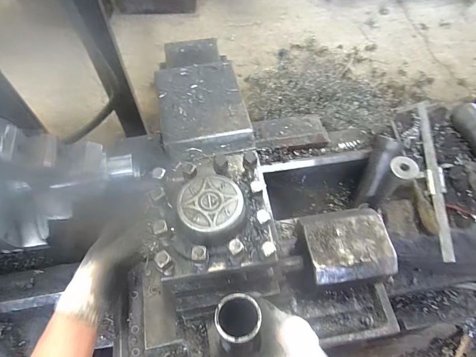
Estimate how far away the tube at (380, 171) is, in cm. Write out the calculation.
Endpoints: (391, 136), (366, 206)
True span ≈ 17.2 cm
Span in pixels = √((391 - 366)² + (206 - 136)²) = 74 px
Focal length ≈ 320 px
Distance = focal length · true span / span in pixels = 320 · 17.2 / 74 = 74.4 cm
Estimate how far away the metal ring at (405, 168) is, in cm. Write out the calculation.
Endpoints: (390, 168), (419, 168)
True span ≈ 4.9 cm
Span in pixels = 419 - 390 = 29 px
Distance = focal length · true span / span in pixels = 320 · 4.9 / 29 = 54.1 cm
